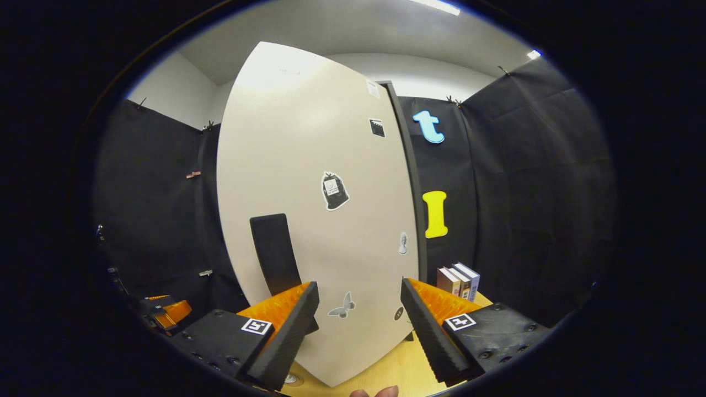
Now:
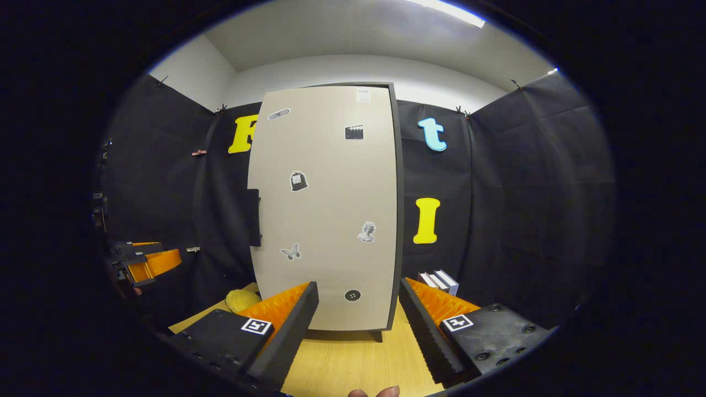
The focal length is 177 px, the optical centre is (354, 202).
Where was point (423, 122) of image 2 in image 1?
[418, 115]
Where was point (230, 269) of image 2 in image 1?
hidden
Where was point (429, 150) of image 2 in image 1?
[428, 143]
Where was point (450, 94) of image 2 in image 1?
[439, 85]
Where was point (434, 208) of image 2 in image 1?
[441, 201]
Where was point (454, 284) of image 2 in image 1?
[476, 276]
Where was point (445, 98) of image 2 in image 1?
[435, 90]
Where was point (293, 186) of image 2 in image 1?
moved
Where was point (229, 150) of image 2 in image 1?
hidden
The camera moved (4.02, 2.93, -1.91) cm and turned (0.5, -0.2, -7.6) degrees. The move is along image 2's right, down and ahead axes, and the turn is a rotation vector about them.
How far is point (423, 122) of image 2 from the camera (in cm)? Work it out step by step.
In image 1: (418, 115)
Lens distortion: too large to triangulate
Depth ≈ 100.2 cm
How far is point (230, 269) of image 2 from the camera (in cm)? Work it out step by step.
In image 1: hidden, so can't triangulate
Depth ≈ 67.4 cm
